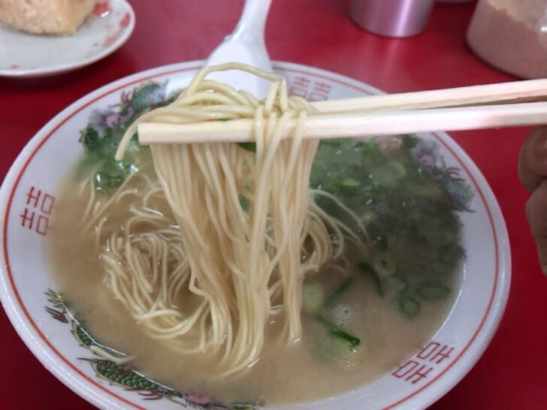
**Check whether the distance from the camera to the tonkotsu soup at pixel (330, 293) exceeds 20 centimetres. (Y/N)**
Y.

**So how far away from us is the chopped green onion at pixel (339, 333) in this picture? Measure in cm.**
33.5 centimetres.

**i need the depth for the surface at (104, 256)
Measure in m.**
0.352 metres.

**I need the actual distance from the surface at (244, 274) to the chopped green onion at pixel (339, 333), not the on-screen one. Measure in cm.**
5.0 centimetres.

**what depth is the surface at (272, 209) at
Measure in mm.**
310 millimetres.

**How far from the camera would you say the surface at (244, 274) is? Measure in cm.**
31.4 centimetres.

